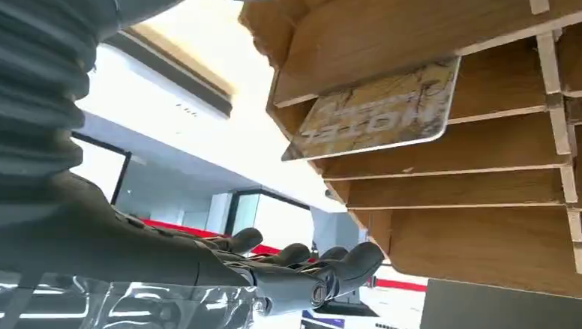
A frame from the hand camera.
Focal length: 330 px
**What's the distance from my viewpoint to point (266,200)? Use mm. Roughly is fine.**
3748mm

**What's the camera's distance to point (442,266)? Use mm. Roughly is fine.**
184mm

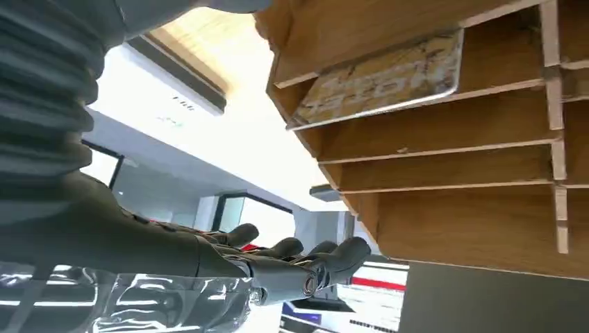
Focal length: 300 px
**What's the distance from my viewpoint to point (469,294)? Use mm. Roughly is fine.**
259mm

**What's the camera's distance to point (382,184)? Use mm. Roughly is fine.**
162mm

